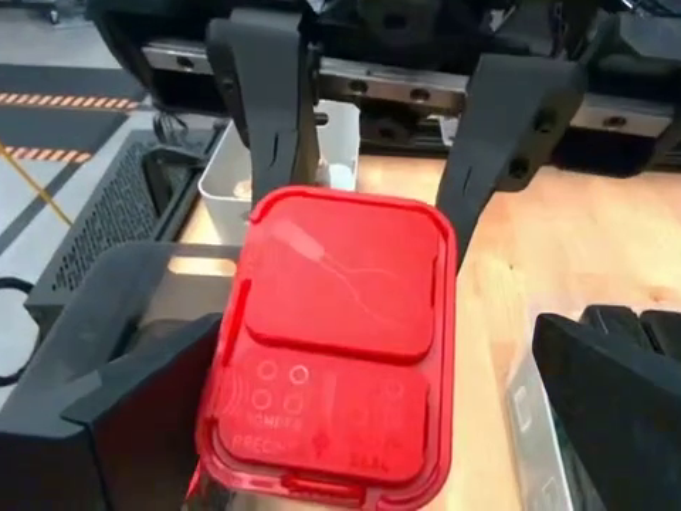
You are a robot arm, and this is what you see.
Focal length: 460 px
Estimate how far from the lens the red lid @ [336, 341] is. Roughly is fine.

3 inches

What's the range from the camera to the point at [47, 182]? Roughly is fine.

79 inches

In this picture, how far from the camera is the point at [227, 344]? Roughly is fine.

3 inches

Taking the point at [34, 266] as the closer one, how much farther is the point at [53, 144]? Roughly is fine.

25 inches

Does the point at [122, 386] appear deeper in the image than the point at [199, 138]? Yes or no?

No

